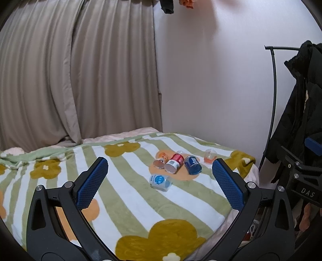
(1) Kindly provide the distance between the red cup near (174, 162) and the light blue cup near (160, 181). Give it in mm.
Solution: 143 millimetres.
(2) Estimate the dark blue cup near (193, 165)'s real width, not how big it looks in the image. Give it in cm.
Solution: 6.3 centimetres.
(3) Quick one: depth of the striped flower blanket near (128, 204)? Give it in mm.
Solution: 355 millimetres.
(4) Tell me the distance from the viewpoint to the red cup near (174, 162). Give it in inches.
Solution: 21.8 inches.
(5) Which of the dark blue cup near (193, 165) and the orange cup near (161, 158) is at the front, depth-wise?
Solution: The dark blue cup.
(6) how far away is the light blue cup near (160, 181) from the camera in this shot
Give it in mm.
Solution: 433 millimetres.
